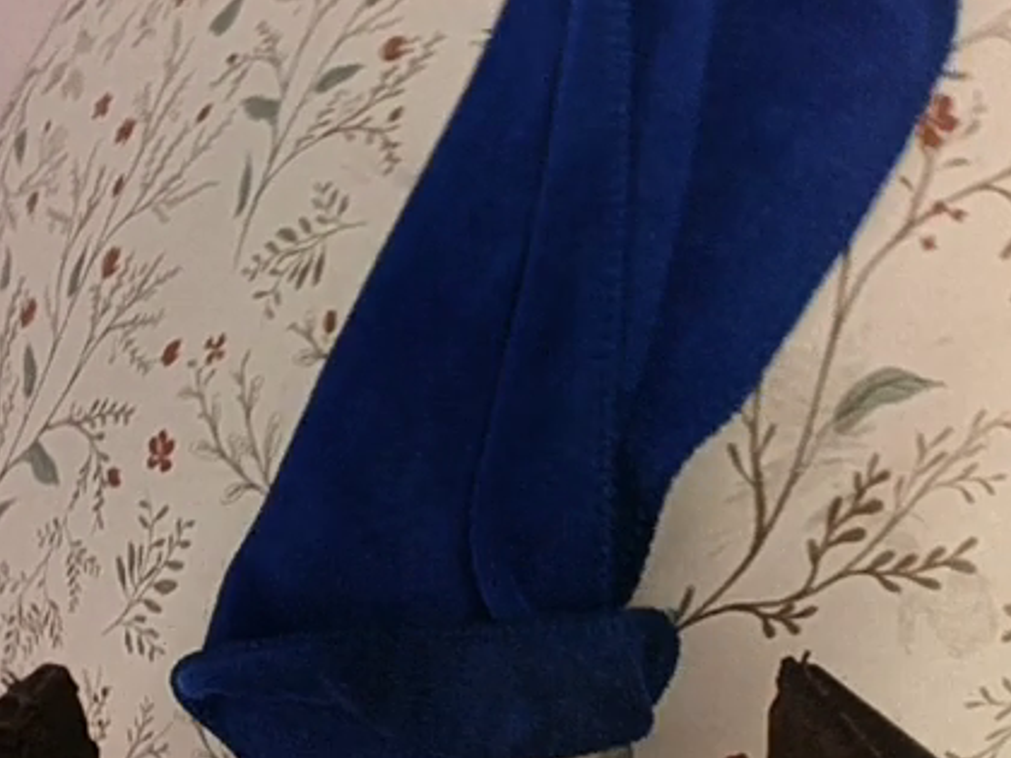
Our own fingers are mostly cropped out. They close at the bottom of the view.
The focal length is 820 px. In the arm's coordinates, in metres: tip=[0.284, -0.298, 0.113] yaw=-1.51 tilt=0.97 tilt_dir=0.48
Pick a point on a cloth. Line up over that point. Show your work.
Cloth: pixel (699, 95)
Spot straight below the gripper: (649, 677)
Gap right in the image ≈ 0.031 m
Gap up in the image ≈ 0.146 m
Image right, in the arm's axes = (cos(yaw), sin(yaw)) = (cos(-1.51), sin(-1.51)) = (0.061, -0.998)
Image up, in the arm's axes = (-sin(yaw), cos(yaw)) = (0.998, 0.061)
Move = gap right × image right + gap up × image up = 0.031 × (0.061, -0.998) + 0.146 × (0.998, 0.061) = (0.148, -0.022) m
Target = tip + move = (0.284, -0.298) + (0.148, -0.022) = (0.432, -0.320) m
Length of the move = √(0.148² + (-0.022)²) = 0.150 m
Already lined up (within 0.02 m)? 0.150 ≥ 0.02, so no
